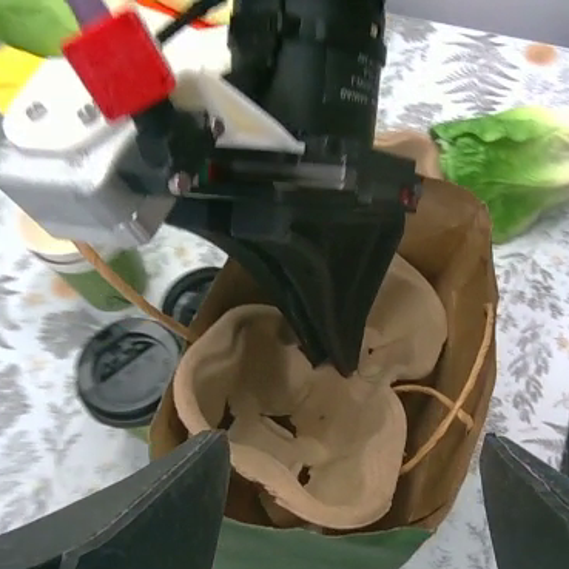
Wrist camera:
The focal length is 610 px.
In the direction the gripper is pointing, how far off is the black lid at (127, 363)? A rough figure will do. Roughly 22 cm ahead of the tips.
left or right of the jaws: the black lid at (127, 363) Left, as far as I can tell.
